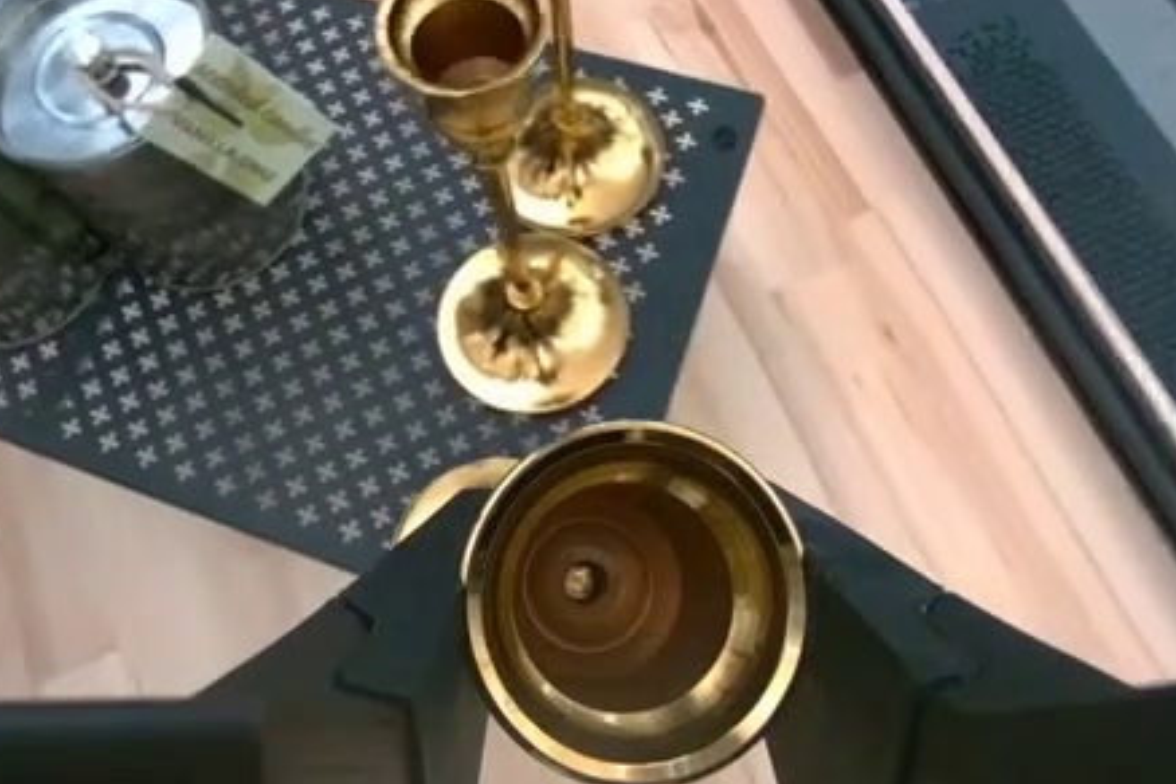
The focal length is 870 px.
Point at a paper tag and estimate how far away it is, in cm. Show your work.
Position in the image: (232, 124)
Edges: (205, 174), (276, 76)
Apparent span = √((276 - 205)² + (174 - 76)²) = 121 px
Actual span ≈ 3.6 cm
Depth = focal length × actual span / apparent span = 870 × 3.6 / 121 = 25.9 cm
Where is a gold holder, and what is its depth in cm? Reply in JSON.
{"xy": [535, 304], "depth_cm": 28.8}
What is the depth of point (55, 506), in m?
0.450
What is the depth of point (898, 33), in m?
0.472
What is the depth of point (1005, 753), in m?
0.054
